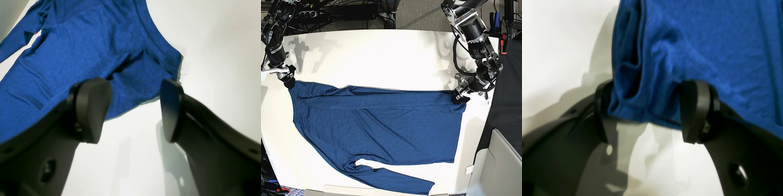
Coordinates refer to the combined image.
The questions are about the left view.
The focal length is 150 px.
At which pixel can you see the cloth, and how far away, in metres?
[79, 48], 0.313 metres

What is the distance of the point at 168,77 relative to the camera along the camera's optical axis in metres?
0.188

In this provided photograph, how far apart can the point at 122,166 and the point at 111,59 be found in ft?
0.544

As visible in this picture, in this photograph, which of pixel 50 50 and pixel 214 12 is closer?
pixel 214 12

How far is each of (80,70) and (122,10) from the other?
13.4cm

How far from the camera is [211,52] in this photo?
163mm

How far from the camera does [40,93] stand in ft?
1.192

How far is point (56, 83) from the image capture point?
33.2 centimetres

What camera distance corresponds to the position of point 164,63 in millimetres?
193

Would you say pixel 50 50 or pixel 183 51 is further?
pixel 50 50

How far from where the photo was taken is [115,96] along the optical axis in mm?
227

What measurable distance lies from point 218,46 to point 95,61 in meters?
0.199

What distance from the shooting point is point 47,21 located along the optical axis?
16.83 inches

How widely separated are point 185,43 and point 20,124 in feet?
1.382

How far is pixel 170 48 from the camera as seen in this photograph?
192 millimetres

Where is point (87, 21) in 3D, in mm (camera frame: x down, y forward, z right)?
(-162, 321, -92)

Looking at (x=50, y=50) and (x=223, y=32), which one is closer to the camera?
(x=223, y=32)

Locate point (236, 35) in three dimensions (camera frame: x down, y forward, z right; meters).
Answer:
(-0.066, 0.151, 0.113)
